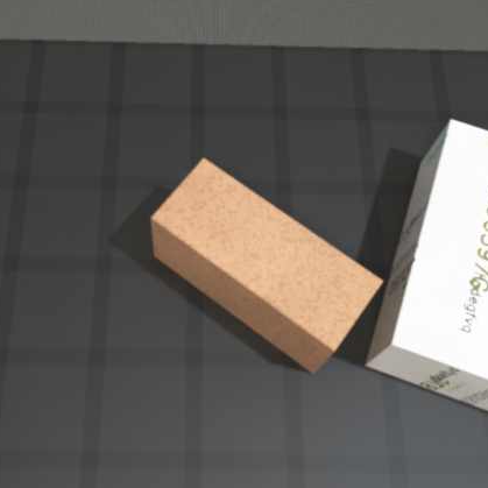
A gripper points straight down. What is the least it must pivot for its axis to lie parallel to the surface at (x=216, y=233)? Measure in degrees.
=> 90
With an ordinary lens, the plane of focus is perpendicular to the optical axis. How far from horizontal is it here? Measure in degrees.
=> 22
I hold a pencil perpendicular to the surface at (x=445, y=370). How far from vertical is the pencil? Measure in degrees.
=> 90
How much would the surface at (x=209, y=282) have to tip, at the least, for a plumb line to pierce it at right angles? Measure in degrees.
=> 90
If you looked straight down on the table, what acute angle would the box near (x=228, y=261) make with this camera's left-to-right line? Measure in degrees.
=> 36
